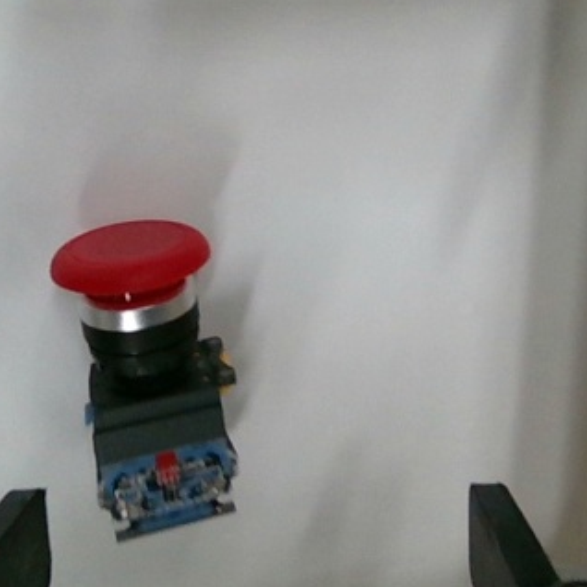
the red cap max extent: 0.041 m.
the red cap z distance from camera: 0.179 m.
